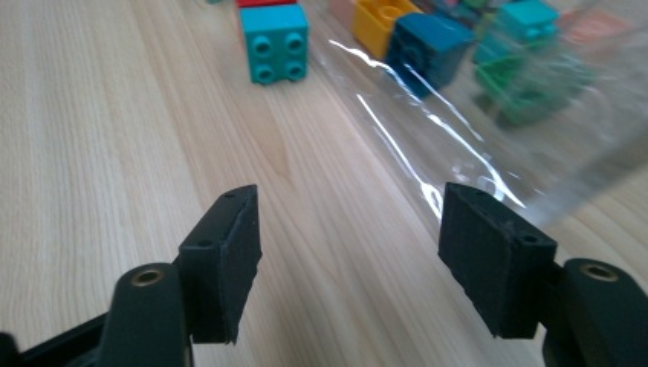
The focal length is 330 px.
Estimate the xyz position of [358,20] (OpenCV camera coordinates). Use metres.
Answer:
(0.020, -0.096, 0.195)

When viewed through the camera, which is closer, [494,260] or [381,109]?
[494,260]

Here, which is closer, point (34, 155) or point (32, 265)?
point (32, 265)

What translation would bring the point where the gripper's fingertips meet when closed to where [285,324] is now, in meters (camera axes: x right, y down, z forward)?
(-0.023, 0.044, 0.006)

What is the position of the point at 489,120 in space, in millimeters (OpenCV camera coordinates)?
(89, -34, 178)

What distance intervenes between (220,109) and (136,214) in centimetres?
6.5

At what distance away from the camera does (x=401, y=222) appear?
14.3 cm

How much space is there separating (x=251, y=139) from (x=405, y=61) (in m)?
0.09

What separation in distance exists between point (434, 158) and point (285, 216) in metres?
0.08

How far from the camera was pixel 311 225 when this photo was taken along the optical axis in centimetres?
14.0

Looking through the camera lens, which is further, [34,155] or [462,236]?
[34,155]

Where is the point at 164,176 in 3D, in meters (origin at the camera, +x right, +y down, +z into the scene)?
(-0.071, -0.003, 0.147)

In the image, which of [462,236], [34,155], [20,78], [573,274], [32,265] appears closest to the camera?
[573,274]

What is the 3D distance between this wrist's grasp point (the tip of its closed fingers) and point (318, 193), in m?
0.04

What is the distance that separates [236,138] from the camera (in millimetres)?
161

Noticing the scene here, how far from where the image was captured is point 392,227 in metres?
0.14

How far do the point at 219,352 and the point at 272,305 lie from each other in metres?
0.02

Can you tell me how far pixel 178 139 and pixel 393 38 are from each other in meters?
0.12

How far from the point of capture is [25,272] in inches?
4.79

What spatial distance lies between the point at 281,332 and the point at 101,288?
68mm

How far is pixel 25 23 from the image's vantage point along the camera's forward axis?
7.69 inches

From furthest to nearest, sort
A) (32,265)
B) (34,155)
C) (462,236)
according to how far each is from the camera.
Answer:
(34,155)
(32,265)
(462,236)

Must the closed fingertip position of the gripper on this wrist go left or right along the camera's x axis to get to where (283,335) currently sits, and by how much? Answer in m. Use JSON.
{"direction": "left", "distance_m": 0.023}

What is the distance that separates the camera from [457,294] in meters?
0.13

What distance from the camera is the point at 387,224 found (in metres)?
0.14

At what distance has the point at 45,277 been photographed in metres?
0.12

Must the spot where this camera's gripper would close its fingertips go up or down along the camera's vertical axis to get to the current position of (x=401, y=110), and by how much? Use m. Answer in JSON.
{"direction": "up", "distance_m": 0.045}
